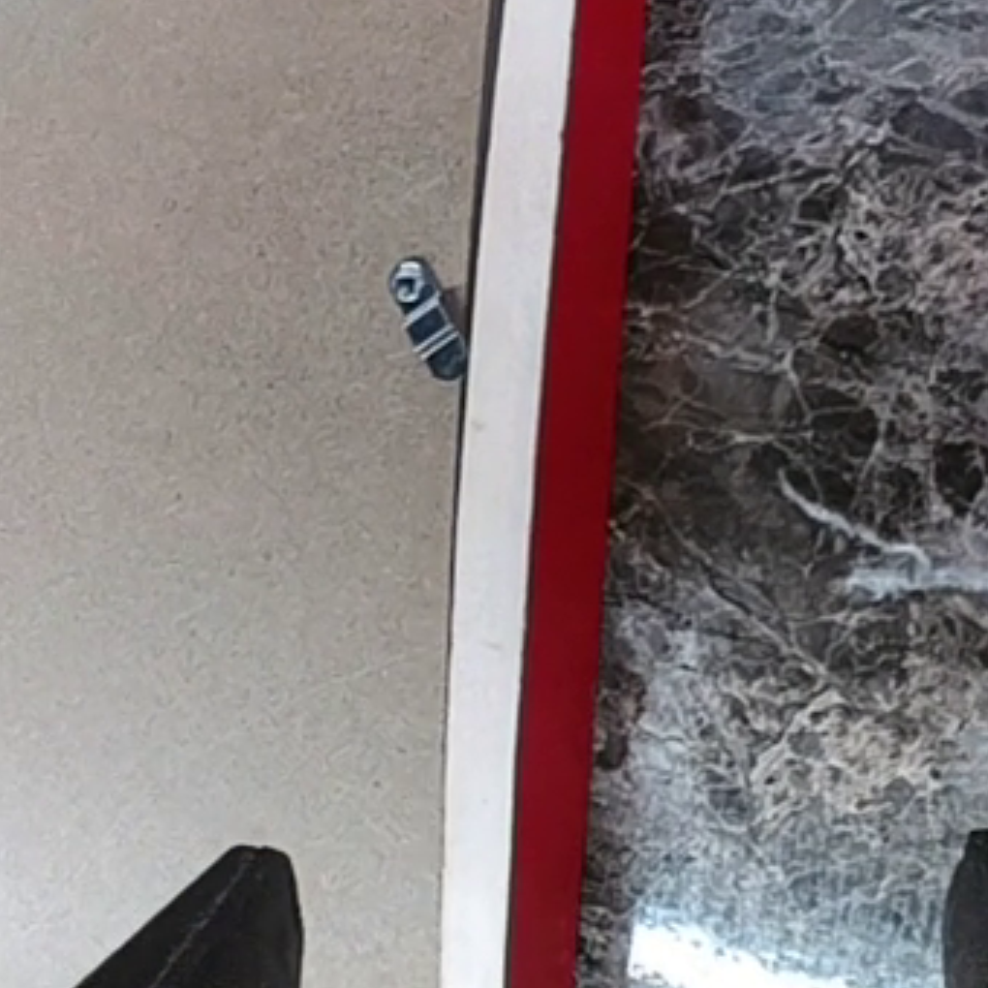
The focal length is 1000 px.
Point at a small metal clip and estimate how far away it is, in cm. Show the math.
Position in the image: (416, 289)
Edges: (404, 263), (453, 378)
Size in pixels = sqrt((453 - 404)**2 + (378 - 263)**2) = 125 px
Physical size ~ 2.1 cm
Depth = focal length * physical size / size in pixels = 1000 * 2.1 / 125 = 16.8 cm
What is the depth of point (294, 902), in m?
0.09
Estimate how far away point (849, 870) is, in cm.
13.7
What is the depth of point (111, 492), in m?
0.18
